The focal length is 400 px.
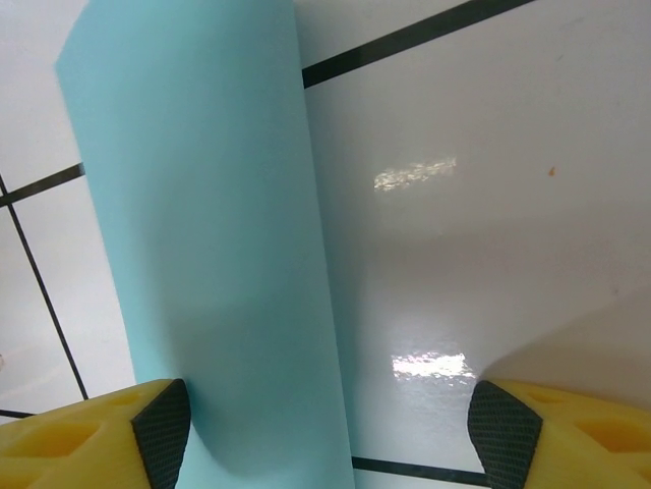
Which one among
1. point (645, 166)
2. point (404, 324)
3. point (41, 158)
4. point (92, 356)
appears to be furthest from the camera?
point (92, 356)

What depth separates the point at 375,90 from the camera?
8.2 cm

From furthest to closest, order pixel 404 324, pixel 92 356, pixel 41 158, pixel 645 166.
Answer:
pixel 92 356, pixel 41 158, pixel 404 324, pixel 645 166

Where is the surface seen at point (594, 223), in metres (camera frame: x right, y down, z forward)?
(0.048, -0.005, 0.071)

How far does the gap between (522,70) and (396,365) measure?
0.223 feet

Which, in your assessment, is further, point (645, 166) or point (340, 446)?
point (340, 446)

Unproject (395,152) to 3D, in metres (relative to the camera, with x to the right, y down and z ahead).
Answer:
(0.015, -0.020, 0.084)

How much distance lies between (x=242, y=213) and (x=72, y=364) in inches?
5.13

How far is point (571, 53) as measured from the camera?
0.066m

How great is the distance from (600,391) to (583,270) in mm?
25

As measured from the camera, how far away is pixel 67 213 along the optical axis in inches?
5.48

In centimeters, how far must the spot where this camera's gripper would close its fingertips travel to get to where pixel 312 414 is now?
1.2

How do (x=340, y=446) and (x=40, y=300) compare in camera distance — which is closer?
(x=340, y=446)

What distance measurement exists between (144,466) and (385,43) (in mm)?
92

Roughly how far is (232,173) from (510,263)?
0.060 m

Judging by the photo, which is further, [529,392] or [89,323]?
[89,323]

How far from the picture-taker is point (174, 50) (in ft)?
0.277

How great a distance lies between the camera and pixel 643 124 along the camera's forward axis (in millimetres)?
65

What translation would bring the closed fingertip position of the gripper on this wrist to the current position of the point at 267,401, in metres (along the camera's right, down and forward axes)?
(-0.017, 0.004, 0.008)

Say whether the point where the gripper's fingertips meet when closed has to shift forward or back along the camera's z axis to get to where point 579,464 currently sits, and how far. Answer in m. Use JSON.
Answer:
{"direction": "back", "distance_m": 0.035}

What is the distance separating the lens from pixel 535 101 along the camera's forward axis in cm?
7.0

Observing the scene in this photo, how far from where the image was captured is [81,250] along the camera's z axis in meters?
0.141

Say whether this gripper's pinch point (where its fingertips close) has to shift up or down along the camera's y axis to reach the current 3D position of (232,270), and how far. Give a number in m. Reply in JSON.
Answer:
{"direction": "up", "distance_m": 0.029}

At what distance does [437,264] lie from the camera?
0.086 m

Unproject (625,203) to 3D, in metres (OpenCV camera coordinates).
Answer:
(0.052, -0.008, 0.069)

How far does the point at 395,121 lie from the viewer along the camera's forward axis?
0.082 metres

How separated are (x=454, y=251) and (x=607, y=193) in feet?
0.094
